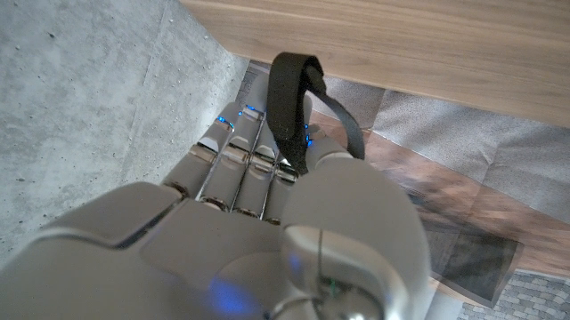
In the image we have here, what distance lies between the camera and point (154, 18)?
1.147 feet

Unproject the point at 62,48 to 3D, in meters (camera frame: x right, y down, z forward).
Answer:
(-0.292, -0.144, 0.264)

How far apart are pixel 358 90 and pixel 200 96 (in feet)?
1.22

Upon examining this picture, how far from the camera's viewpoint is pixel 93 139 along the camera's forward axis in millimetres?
318

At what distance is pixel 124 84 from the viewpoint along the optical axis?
0.34 meters

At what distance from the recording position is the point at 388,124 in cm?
40.4

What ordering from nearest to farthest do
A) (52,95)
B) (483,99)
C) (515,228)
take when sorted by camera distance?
(52,95) < (483,99) < (515,228)

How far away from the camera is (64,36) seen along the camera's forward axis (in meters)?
0.26

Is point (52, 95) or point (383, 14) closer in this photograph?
point (383, 14)

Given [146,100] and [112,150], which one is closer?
[112,150]

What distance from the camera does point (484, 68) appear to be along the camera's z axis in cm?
26.3

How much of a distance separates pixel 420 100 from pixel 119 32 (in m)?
0.54

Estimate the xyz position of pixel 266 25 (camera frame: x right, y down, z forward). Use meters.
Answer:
(-0.025, -0.226, 0.344)

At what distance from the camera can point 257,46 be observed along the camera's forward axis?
427mm

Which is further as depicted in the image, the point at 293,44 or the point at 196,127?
the point at 196,127

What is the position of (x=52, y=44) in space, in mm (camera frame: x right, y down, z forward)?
(-295, -144, 254)

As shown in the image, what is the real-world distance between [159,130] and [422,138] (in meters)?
0.54

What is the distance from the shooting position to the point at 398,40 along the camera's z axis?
0.27 metres

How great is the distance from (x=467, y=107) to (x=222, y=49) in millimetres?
548

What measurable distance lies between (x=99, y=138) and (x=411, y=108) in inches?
22.43

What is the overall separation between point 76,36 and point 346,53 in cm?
40.0

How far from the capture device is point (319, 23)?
29.4 cm

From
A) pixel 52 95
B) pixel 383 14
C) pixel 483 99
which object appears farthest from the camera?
pixel 483 99
